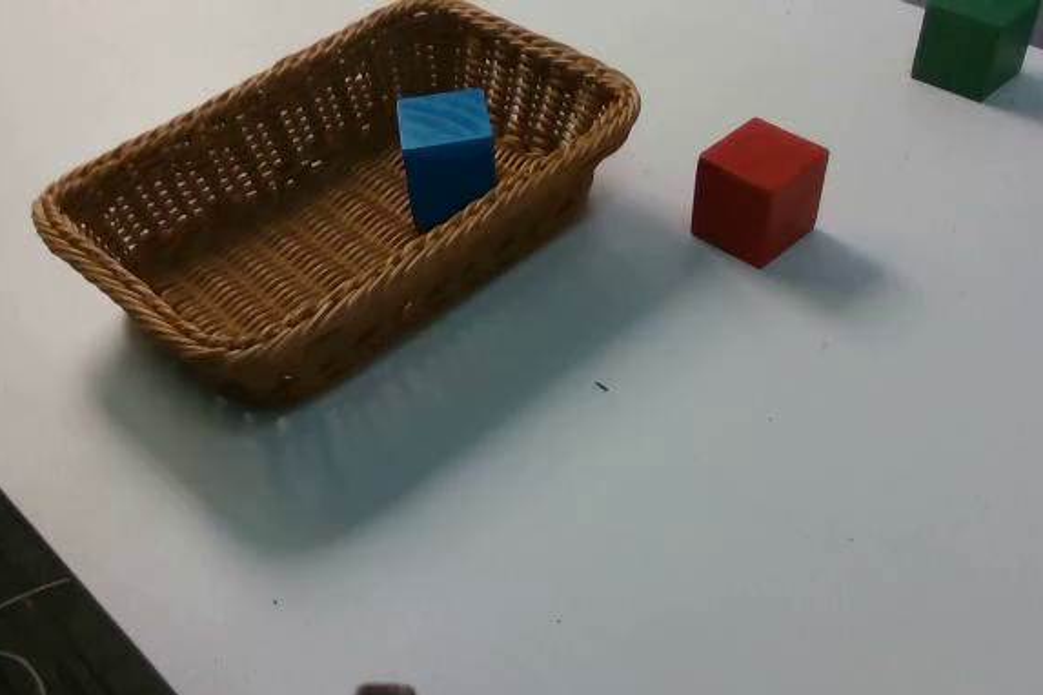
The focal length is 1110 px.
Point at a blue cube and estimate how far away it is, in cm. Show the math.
Position in the image: (448, 157)
Edge pixels: (404, 165), (494, 153)
Size in the image = sqrt((494 - 404)**2 + (165 - 153)**2) = 91 px
Real size ~ 4.9 cm
Distance from the camera = focal length * real size / size in the image = 1110 * 4.9 / 91 = 59.8 cm
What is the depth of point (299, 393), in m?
0.56
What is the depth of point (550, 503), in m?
0.51
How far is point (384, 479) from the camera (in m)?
0.52
